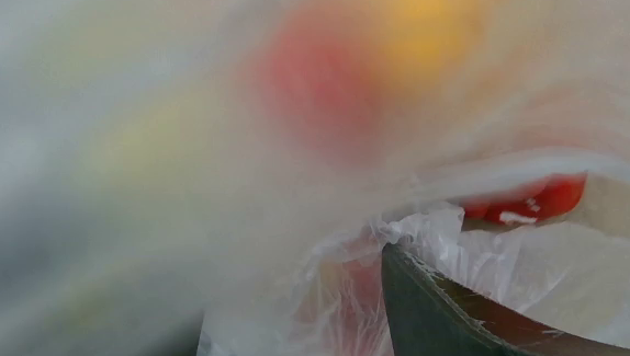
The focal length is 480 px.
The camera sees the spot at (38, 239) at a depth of 26.2 cm.
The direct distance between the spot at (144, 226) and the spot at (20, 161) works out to 8.4 cm.
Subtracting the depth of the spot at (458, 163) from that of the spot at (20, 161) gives 3.8 cm.
